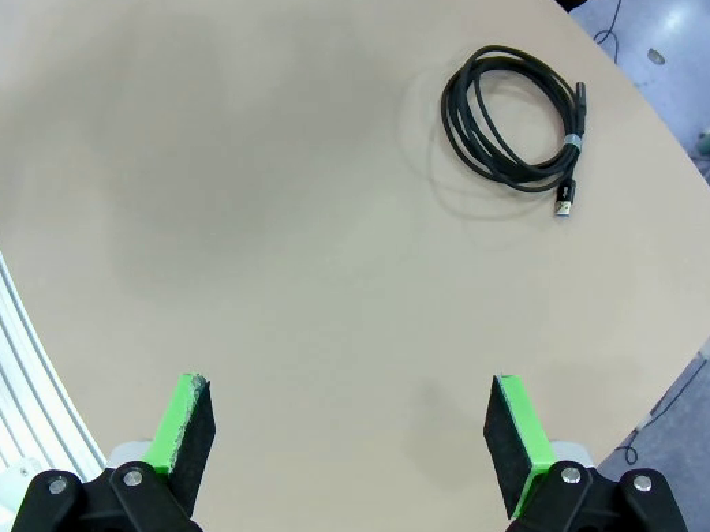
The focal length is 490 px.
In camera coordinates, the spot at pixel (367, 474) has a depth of 34 centimeters.
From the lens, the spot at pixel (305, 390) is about 35 centimeters away.
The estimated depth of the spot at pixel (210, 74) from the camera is 40 centimeters.
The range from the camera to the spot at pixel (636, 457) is 122 centimeters.
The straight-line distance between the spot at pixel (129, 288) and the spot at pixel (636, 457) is 144 centimeters.
